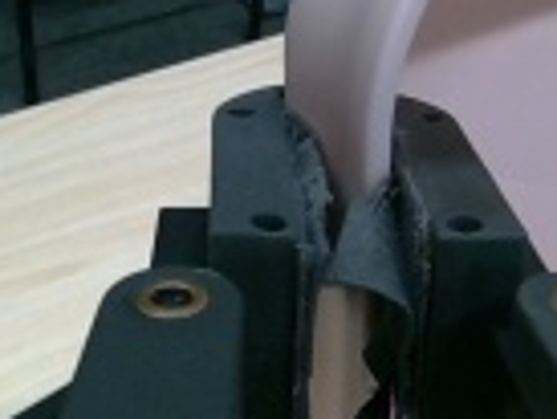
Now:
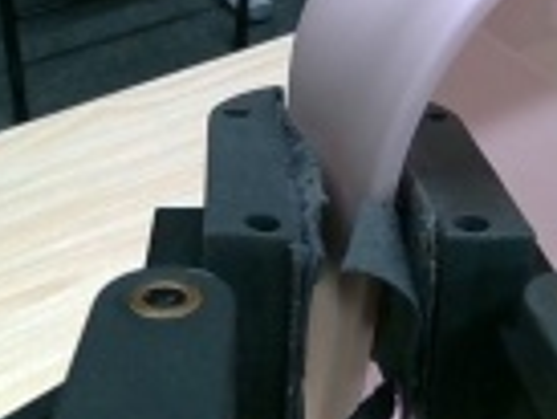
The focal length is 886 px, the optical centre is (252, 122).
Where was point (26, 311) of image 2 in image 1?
[35, 292]
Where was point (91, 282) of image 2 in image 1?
[101, 270]
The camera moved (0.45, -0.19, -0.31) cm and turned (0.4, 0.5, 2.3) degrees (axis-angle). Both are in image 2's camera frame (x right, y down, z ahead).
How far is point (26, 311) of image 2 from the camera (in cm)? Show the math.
In image 1: (35, 292)
Lens distortion: small
With the camera's turn undone = (35, 292) rotated by (-0.4, -0.5, -2.3) degrees = (34, 308)
Parallax in x = 34 − 26 = 8 px, too small to triangulate
Estimated depth ≈ 39.0 cm
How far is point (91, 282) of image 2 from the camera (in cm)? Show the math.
In image 1: (101, 270)
Lens distortion: small
With the camera's turn undone = (101, 270) rotated by (-0.4, -0.5, -2.3) degrees = (99, 283)
Parallax in x = 99 − 91 = 8 px, too small to triangulate
Estimated depth ≈ 40.5 cm
